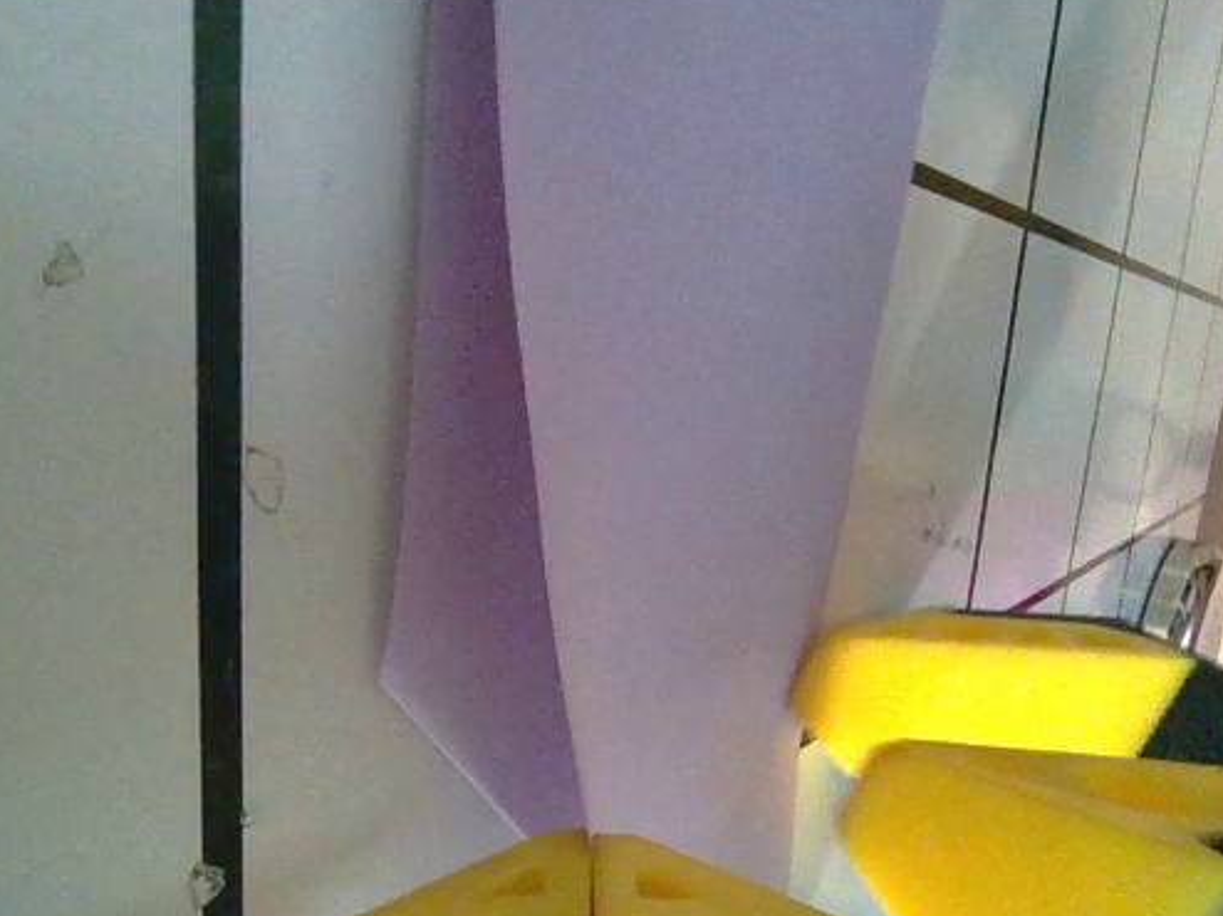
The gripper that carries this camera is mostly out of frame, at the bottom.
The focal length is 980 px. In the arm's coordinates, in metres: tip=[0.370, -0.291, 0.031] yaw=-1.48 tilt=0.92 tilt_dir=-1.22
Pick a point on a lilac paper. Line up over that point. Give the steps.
Lilac paper: at (469, 649)
Where the gripper would land: (436, 814)
Offset right in the picture ~ 0.005 m
Offset up in the picture ~ 0.018 m
Picture right, in the arm's axes = (cos(yaw), sin(yaw)) = (cos(-1.48), sin(-1.48)) = (0.091, -0.996)
Picture up, in the arm's axes = (-sin(yaw), cos(yaw)) = (0.996, 0.091)
Move = offset right * picture right + offset up * picture up = 0.005 * (0.091, -0.996) + 0.018 * (0.996, 0.091) = (0.018, -0.003) m
New position = tip + move = (0.370, -0.291) + (0.018, -0.003) = (0.388, -0.294) m
Distance to move = sqrt(0.018**2 + (-0.003)**2) = 0.018 m
Lined up already (within 0.02 m)? 0.018 < 0.02, so yes
